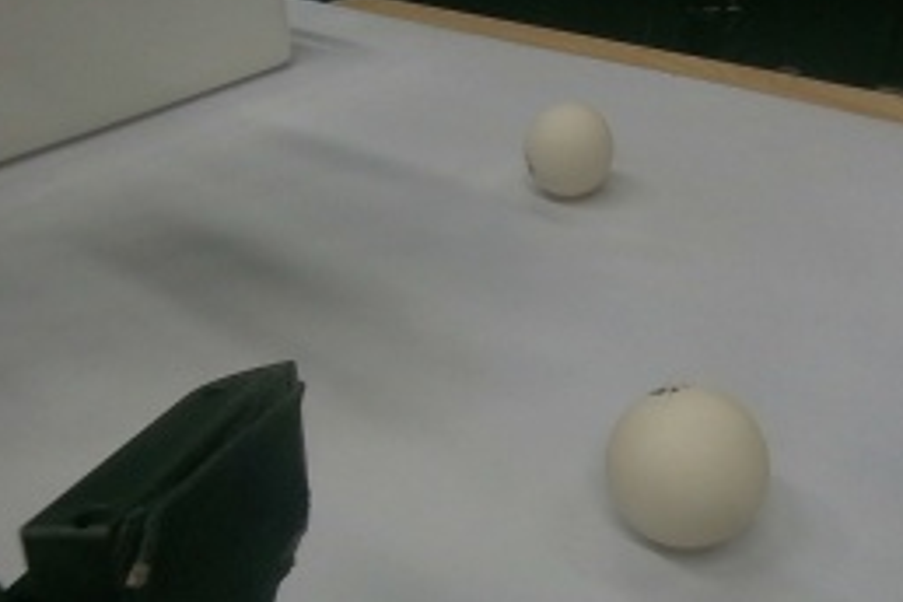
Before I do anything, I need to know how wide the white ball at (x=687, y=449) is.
About 0.038 metres
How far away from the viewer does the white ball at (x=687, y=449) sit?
About 0.171 metres
